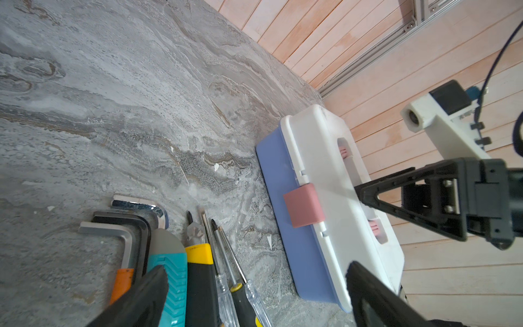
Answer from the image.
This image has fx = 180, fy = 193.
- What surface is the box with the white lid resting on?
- A grey, marble-patterned surface.
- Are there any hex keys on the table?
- Yes, there are some bent metal hex keys on the table.
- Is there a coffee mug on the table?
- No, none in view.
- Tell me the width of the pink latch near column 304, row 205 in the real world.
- About 4.8 cm.
